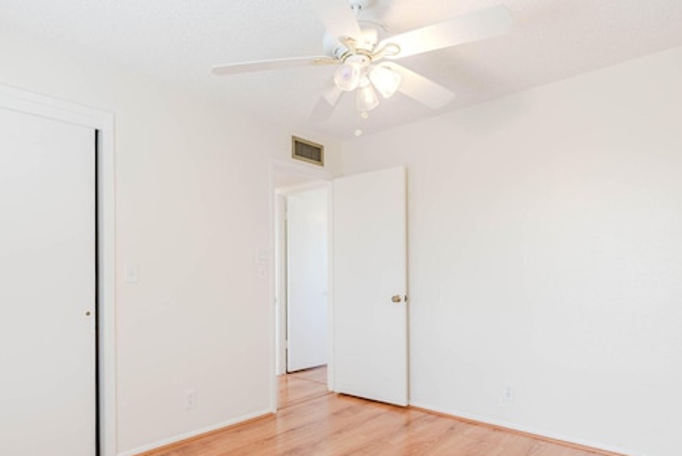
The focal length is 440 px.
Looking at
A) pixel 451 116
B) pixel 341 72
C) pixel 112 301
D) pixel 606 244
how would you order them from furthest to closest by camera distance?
pixel 451 116, pixel 606 244, pixel 112 301, pixel 341 72

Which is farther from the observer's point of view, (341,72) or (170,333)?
(170,333)

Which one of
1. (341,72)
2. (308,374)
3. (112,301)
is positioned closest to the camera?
(341,72)

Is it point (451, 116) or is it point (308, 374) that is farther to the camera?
point (308, 374)

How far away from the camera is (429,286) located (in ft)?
12.1

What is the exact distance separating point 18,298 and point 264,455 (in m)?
1.69

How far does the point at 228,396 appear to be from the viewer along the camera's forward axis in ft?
10.3

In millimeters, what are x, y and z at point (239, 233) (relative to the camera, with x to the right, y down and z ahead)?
(-789, 48, 3336)

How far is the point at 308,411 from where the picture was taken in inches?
140

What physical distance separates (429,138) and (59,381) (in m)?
3.16

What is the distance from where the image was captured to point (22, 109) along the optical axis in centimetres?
224

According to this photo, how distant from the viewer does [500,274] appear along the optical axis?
3.35m

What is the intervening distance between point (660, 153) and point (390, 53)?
1939 mm

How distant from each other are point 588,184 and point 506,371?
140 cm

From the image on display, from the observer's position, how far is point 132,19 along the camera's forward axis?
7.10 feet

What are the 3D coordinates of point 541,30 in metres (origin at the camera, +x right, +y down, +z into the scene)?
(1.04, -1.03, 2.49)

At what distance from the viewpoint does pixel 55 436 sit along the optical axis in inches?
87.7

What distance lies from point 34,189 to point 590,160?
11.0 ft

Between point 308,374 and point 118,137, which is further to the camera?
point 308,374

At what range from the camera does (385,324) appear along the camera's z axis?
380 centimetres

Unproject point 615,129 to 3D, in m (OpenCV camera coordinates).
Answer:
(1.69, -0.60, 2.98)

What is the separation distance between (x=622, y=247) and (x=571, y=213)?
1.18 feet

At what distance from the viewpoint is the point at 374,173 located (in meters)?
3.94
